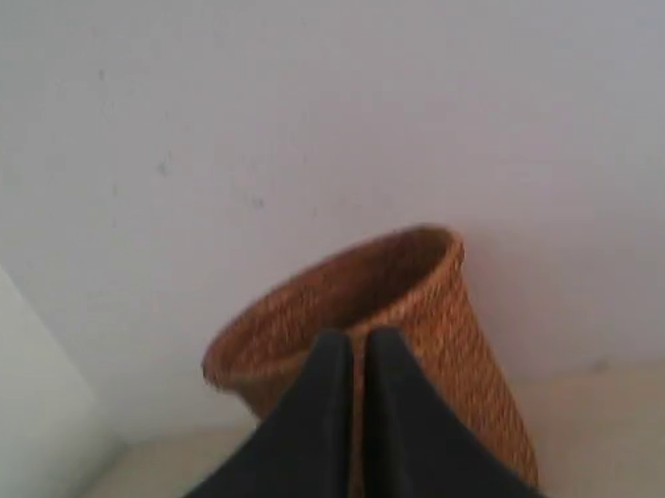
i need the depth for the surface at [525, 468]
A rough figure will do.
Approximately 55 cm

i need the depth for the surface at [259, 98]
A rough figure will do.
Approximately 69 cm

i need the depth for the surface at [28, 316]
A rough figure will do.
Approximately 106 cm

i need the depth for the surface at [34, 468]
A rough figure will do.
Approximately 102 cm

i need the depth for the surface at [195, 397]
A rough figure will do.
Approximately 100 cm

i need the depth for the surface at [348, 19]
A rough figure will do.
Approximately 61 cm

